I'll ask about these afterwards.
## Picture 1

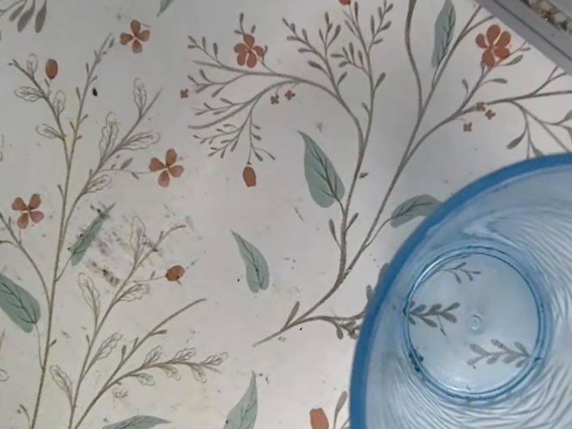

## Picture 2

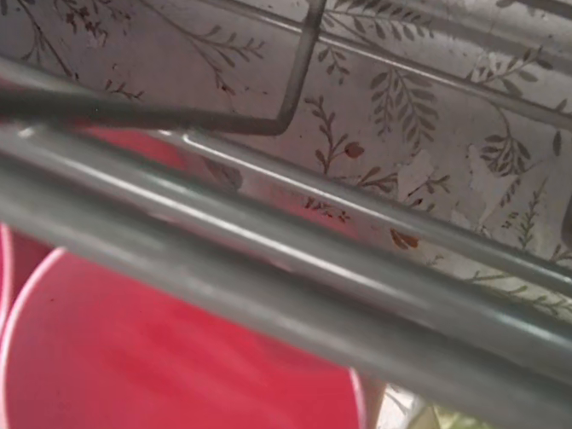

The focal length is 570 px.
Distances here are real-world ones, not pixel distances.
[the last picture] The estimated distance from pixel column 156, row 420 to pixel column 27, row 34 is 15.1 centimetres.
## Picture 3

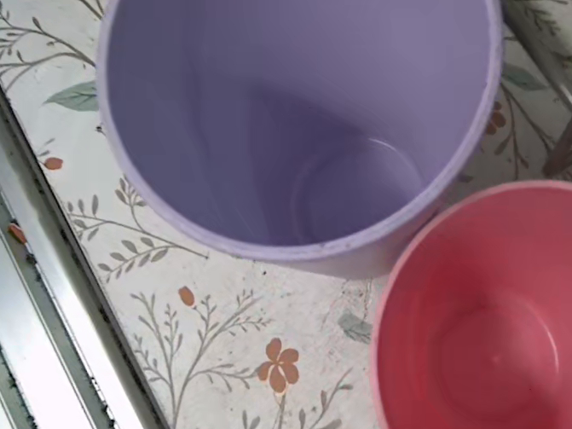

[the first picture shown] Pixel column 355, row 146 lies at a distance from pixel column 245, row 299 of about 7.6 centimetres.
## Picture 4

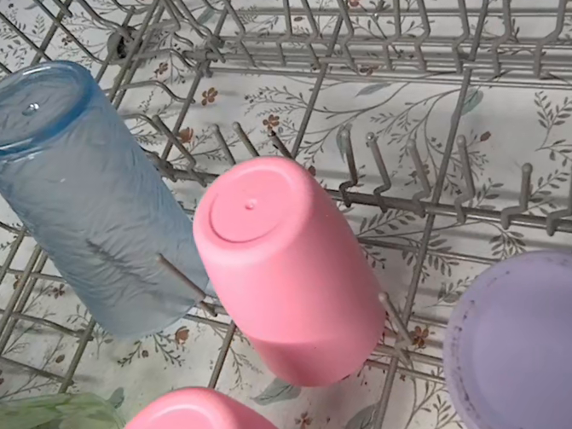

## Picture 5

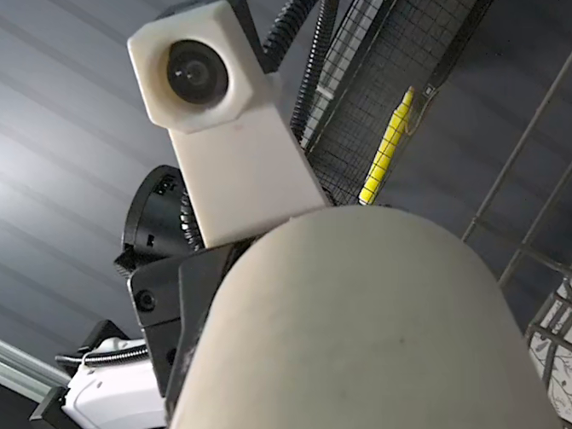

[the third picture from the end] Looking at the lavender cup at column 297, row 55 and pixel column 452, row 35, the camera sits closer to pixel column 452, row 35.
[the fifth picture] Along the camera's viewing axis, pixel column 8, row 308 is 84.9 centimetres out.
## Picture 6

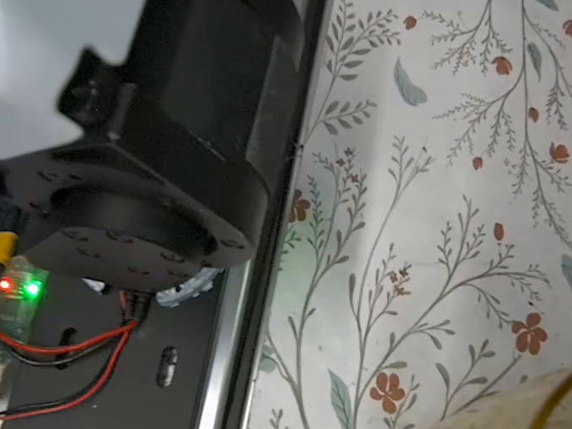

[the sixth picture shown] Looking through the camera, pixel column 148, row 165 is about 12.2 centimetres away.
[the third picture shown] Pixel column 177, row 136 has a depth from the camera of 15.8 centimetres.
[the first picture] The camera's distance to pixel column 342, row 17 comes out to 24.6 centimetres.
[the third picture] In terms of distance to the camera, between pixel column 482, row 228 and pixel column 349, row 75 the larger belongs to pixel column 349, row 75.
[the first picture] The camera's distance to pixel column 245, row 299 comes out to 24.6 centimetres.
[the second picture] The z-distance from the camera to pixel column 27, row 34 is 23.9 centimetres.
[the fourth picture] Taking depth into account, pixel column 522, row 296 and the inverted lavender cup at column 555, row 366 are 2.1 centimetres apart.
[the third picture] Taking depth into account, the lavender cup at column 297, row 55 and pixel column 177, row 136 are 5.4 centimetres apart.
